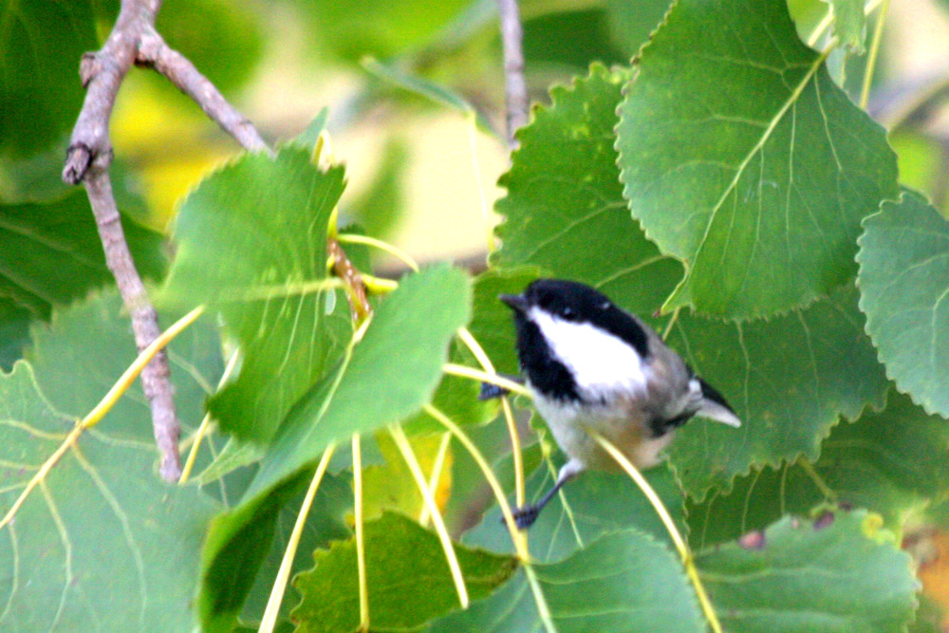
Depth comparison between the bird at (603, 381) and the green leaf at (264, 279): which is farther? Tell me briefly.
That's the bird.

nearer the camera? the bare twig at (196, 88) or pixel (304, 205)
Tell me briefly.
That's pixel (304, 205).

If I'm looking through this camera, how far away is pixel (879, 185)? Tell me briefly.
I'd say 0.356 m.

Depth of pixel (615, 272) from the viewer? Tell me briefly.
It's 0.377 m away.

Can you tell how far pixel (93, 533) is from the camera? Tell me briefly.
It's 0.306 m away.

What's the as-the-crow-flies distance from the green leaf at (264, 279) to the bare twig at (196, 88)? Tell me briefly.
roughly 0.082 m

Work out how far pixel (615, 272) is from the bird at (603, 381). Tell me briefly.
Around 0.030 m, point to point.

